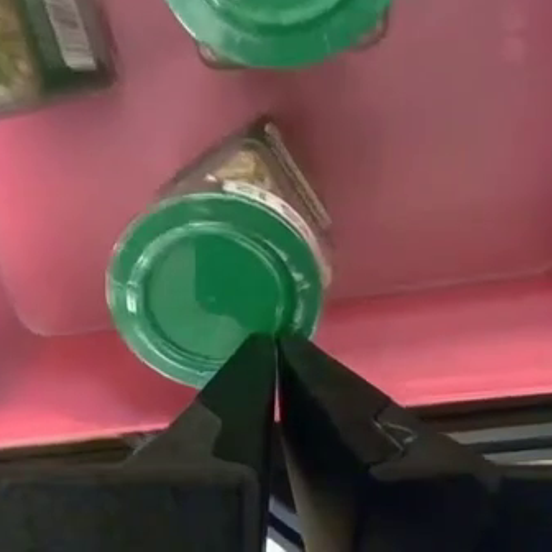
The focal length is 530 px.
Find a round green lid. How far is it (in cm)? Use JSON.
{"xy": [278, 12], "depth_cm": 9.0}
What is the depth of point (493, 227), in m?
0.212
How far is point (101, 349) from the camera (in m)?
0.236
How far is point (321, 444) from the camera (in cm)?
7.3
